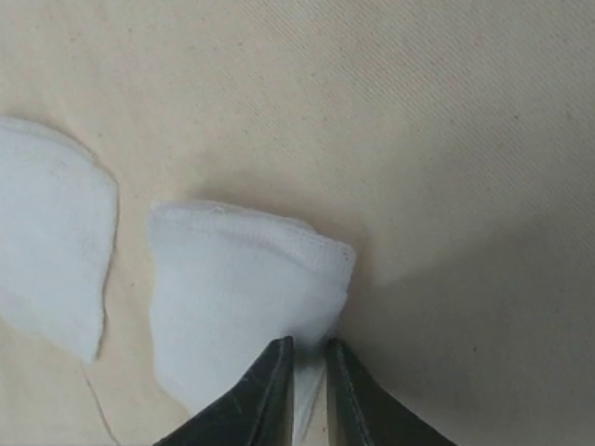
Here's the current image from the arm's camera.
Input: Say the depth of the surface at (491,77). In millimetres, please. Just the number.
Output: 112
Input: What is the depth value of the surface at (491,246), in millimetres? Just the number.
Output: 121
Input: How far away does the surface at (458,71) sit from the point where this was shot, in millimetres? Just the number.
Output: 115
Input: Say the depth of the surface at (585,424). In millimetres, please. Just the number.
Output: 121
